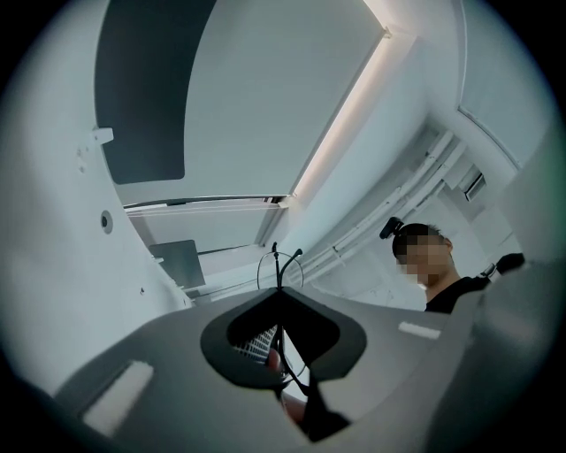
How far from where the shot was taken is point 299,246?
1.743m

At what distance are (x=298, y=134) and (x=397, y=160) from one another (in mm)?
1305

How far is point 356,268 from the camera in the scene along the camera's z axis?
2.120 m

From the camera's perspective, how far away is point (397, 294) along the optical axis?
63.27 inches

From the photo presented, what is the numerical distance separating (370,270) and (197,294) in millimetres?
2695

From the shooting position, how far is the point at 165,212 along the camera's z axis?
668mm

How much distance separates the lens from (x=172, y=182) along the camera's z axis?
519mm

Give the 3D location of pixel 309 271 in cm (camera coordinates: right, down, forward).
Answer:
(56.3, 92.8, 252.3)

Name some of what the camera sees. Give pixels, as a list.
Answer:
- glasses [276,266]

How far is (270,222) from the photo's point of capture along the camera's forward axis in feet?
4.190

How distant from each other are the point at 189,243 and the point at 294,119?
0.814m

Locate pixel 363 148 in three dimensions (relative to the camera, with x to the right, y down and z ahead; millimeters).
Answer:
(528, -488, 708)

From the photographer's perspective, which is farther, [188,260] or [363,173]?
[363,173]

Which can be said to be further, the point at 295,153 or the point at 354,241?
the point at 354,241

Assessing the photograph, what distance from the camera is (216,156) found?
53.5 cm

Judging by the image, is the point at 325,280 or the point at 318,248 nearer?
the point at 318,248

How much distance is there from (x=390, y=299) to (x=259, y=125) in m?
2.838

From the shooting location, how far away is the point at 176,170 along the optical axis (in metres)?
0.327
